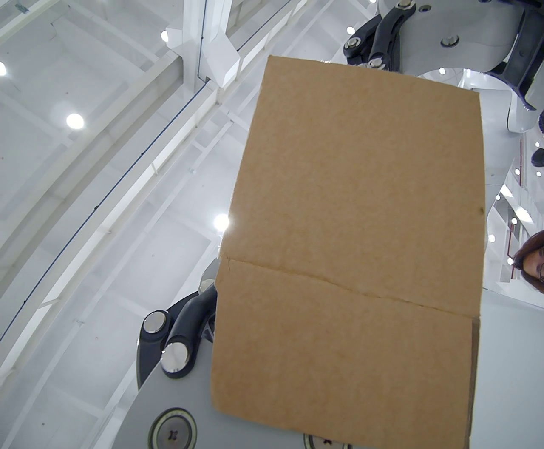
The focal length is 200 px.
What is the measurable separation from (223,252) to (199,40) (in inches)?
134.89

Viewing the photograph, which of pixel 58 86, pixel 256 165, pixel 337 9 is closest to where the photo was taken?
pixel 256 165

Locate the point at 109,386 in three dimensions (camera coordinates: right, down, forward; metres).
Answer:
(-2.357, 2.607, 2.941)

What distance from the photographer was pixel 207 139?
11.101ft

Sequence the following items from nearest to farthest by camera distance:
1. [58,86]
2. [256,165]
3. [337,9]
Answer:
1. [256,165]
2. [58,86]
3. [337,9]

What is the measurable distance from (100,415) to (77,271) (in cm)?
238.5

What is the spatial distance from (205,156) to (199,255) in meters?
1.61

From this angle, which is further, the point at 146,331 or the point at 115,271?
the point at 115,271

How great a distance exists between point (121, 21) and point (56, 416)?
601.5cm

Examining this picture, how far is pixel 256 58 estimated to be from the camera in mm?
3239

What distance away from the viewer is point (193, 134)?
3.15 metres

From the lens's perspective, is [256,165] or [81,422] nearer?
[256,165]

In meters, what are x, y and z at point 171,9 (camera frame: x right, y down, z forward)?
(-1.354, -3.133, 2.823)

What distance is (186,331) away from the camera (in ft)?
0.21

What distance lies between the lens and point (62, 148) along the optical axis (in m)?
2.53

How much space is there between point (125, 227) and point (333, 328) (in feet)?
11.90

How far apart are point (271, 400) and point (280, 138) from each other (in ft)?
0.23

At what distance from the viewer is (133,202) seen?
9.396 ft

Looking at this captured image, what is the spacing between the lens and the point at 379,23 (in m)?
0.10

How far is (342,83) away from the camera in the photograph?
0.07 metres

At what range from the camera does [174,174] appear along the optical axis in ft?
10.61

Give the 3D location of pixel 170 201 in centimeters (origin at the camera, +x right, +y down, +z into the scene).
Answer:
(-144.6, -24.7, 318.6)

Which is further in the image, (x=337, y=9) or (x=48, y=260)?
(x=337, y=9)
